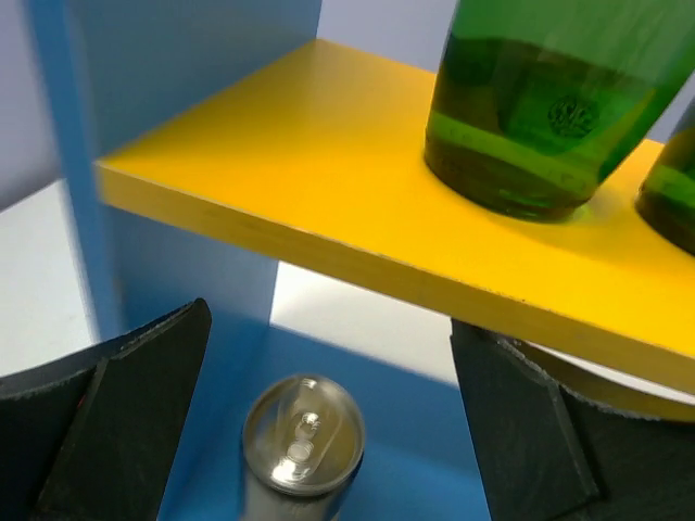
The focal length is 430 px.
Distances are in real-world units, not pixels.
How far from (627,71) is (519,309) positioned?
0.07 m

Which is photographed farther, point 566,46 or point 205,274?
point 205,274

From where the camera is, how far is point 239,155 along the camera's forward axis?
128mm

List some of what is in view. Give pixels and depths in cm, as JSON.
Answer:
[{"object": "dark can", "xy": [302, 435], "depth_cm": 18.2}]

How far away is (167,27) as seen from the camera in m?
0.12

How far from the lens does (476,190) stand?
0.14 m

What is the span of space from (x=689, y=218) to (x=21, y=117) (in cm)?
62.2

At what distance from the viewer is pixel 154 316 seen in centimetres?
16.2

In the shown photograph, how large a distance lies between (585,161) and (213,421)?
29.1 centimetres

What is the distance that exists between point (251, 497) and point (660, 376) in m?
0.17

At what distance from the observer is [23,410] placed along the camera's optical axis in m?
0.07

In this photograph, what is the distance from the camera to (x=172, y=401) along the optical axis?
4.71 inches

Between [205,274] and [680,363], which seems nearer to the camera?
[680,363]

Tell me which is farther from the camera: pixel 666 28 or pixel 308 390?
pixel 308 390

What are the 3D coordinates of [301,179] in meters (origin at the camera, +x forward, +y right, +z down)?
(0.125, -0.013, -0.025)

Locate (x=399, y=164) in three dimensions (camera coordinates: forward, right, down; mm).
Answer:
(147, 18, -34)

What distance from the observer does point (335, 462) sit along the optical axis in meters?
0.18

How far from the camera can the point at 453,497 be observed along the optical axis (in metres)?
0.33
